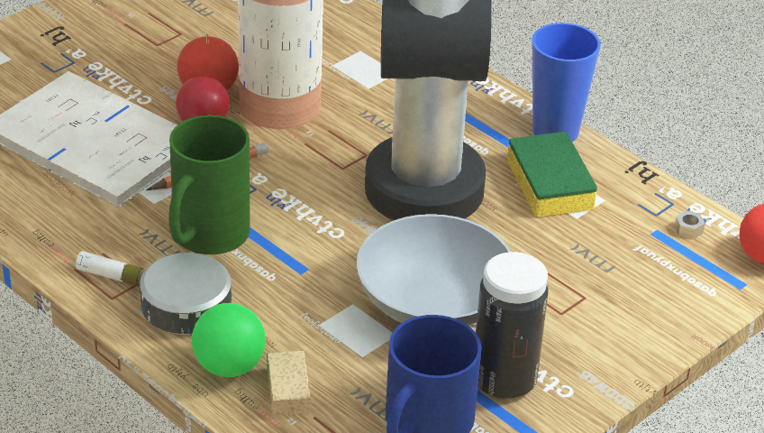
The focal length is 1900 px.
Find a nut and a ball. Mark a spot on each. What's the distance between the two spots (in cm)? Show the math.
Nut: at (689, 225), depth ~ 190.2 cm
Ball: at (228, 340), depth ~ 168.4 cm
Offset in the image plane ~ 45.5 cm
Depth offset = 190.2 - 168.4 = 21.8 cm
Distance = sqrt(offset in the image plane**2 + depth offset**2) = sqrt(45.5**2 + 21.8**2) = 50.5 cm
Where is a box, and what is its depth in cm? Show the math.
Pixel: (288, 382)
Edge pixels: (269, 385), (307, 380)
Apparent size = sqrt((307 - 269)**2 + (385 - 380)**2) = 38 px
True size ~ 3.4 cm
Depth = focal length * true size / apparent size = 1900 * 3.4 / 38 = 170.0 cm
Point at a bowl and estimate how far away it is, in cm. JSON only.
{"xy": [427, 266], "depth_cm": 184.8}
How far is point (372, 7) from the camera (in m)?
2.213
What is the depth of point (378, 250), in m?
1.831
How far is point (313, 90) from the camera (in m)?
2.014
